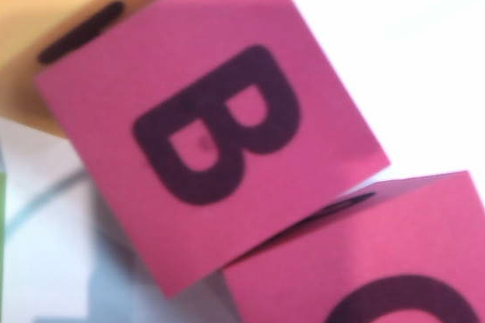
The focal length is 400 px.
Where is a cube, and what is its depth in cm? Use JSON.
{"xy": [207, 115], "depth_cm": 7.8}
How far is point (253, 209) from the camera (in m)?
0.077
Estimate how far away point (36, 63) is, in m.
0.084
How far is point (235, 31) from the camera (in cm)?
7.7
